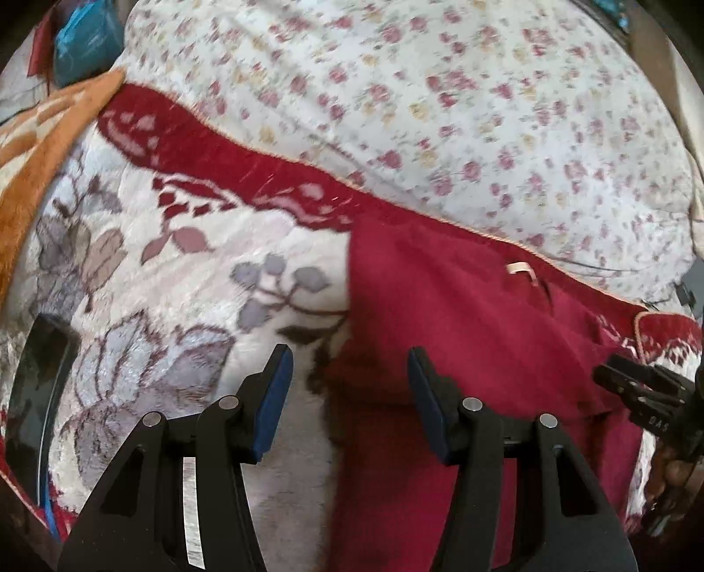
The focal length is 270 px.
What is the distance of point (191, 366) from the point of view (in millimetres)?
130

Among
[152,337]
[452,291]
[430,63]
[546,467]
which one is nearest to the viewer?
[546,467]

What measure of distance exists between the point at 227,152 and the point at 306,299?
252 millimetres

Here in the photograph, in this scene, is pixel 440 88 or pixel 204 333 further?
pixel 440 88

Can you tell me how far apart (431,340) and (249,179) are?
26.7 centimetres

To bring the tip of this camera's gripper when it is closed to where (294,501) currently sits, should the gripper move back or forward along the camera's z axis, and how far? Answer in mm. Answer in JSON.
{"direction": "back", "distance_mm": 23}

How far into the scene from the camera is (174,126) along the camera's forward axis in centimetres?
24.8

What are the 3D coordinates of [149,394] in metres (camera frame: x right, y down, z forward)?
(-0.114, 0.060, 0.115)

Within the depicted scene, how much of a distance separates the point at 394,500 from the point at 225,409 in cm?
9.8

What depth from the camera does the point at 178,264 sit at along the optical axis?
0.19m

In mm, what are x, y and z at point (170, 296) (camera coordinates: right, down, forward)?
(-131, 6, 168)

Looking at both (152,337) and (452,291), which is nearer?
(152,337)

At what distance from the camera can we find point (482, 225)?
0.35m

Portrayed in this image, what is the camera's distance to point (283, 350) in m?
0.11

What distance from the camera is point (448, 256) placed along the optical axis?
245mm

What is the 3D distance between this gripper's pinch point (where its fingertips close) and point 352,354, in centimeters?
2.4

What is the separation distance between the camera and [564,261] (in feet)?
1.16

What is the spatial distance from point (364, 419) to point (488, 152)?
354mm

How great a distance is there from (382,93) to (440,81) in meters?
0.09

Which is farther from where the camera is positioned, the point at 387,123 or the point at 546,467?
the point at 387,123

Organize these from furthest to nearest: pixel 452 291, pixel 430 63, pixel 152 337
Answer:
pixel 430 63, pixel 452 291, pixel 152 337

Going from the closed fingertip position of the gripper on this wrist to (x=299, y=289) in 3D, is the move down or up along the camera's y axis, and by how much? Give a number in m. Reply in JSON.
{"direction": "up", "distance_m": 0.034}

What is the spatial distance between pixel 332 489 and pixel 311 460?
21 mm

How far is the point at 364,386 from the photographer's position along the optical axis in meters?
0.14

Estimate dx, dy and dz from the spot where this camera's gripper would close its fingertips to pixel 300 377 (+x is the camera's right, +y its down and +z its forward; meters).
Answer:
(-0.028, 0.018, 0.022)

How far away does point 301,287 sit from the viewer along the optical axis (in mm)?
194

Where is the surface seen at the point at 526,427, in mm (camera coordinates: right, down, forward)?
(58, 45, 66)
